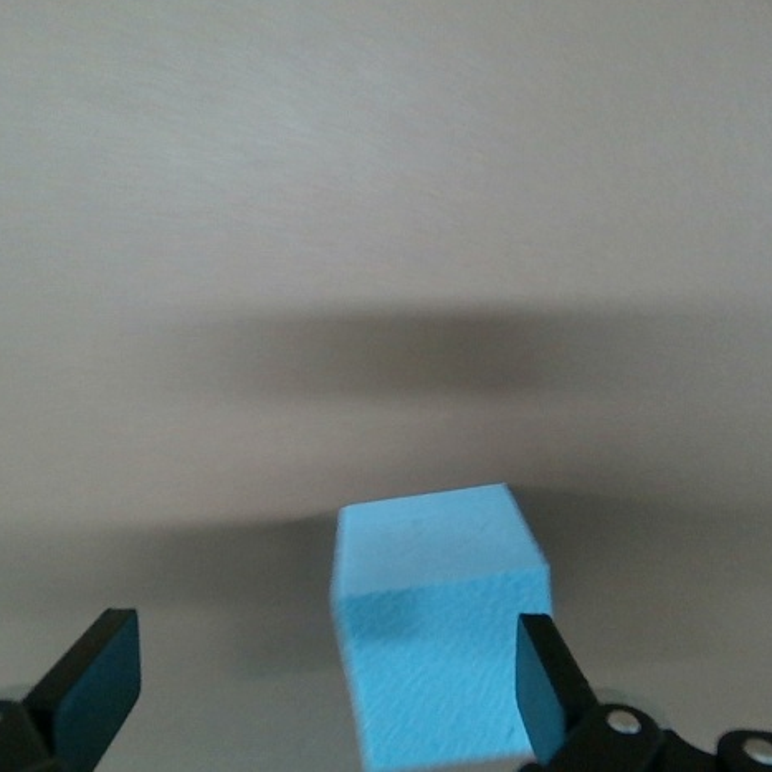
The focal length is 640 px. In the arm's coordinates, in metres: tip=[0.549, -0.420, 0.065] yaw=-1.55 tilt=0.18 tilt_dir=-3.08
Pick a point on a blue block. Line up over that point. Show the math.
Blue block: at (435, 624)
Where the gripper would land: (333, 585)
Gap right in the image ≈ 0.028 m
Gap up in the image ≈ -0.006 m
Image right, in the arm's axes = (cos(yaw), sin(yaw)) = (cos(-1.55), sin(-1.55)) = (0.021, -1.000)
Image up, in the arm's axes = (-sin(yaw), cos(yaw)) = (1.000, 0.021)
Move = gap right * image right + gap up * image up = 0.028 * (0.021, -1.000) + (-0.006) * (1.000, 0.021) = (-0.005, -0.028) m
New position = tip + move = (0.549, -0.420) + (-0.005, -0.028) = (0.544, -0.448) m
Distance to move = sqrt((-0.005)^2 + (-0.028)^2) = 0.028 m
Already lined up (within 0.02 m)? 0.028 >= 0.02, so no
